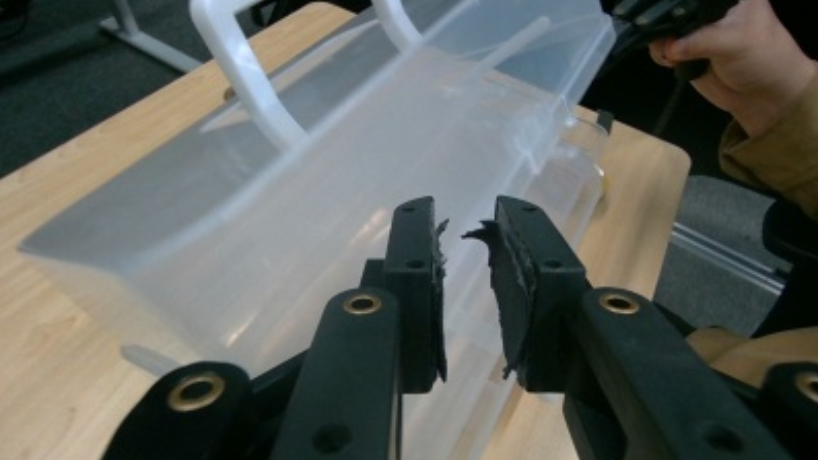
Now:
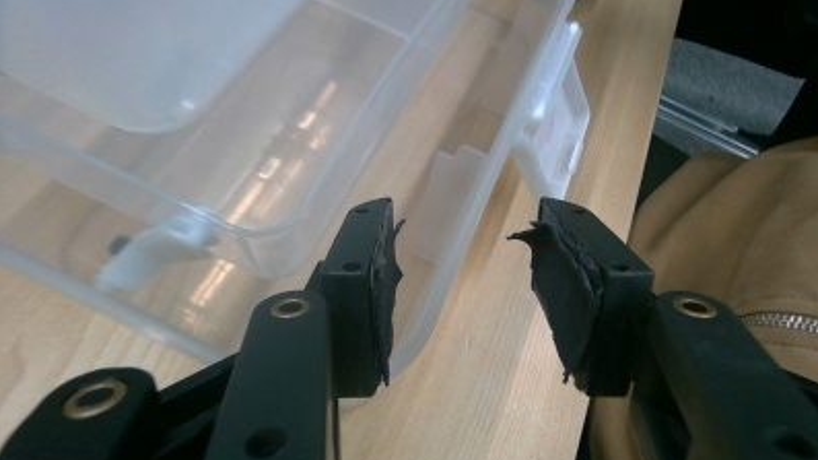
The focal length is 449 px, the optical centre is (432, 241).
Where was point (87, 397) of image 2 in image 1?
on the gripper
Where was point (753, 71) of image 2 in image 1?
hidden
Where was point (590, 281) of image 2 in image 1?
on the gripper
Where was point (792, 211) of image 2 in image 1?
hidden
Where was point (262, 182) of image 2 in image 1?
hidden
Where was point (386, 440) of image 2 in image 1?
out of view
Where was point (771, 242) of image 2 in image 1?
hidden
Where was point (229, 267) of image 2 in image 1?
hidden
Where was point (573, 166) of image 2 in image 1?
hidden
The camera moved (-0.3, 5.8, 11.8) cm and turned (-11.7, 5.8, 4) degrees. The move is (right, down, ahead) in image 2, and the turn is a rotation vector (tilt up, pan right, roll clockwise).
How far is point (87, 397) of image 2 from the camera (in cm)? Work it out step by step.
Same point in image 1: it moves with the camera, so can't triangulate
Depth by eye ≈ 5.8 cm
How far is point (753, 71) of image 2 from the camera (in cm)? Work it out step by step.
Same point in image 1: hidden, so can't triangulate
Depth by eye ≈ 138.9 cm
